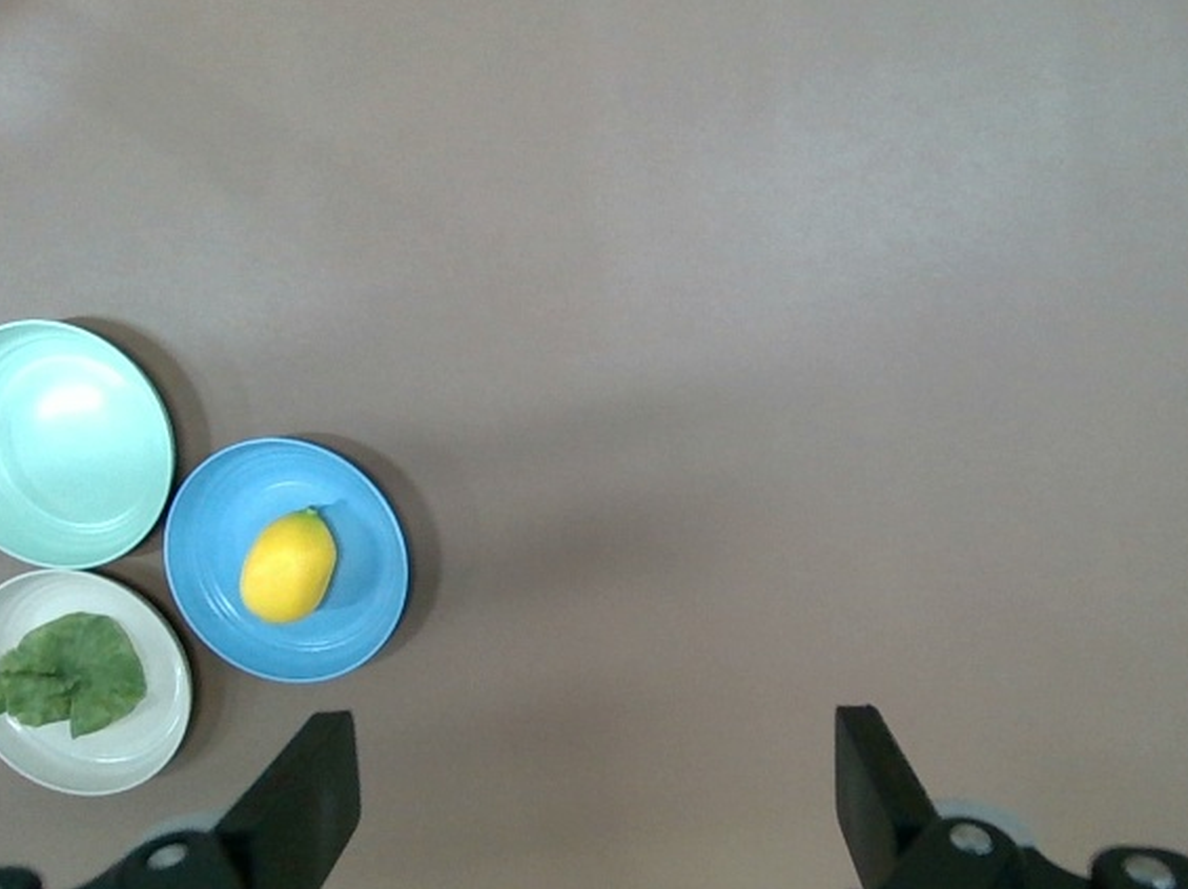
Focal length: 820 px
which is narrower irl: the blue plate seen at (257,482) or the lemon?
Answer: The lemon
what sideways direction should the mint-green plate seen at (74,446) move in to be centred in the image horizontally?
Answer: Right
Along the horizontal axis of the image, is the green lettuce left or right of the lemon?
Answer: Left
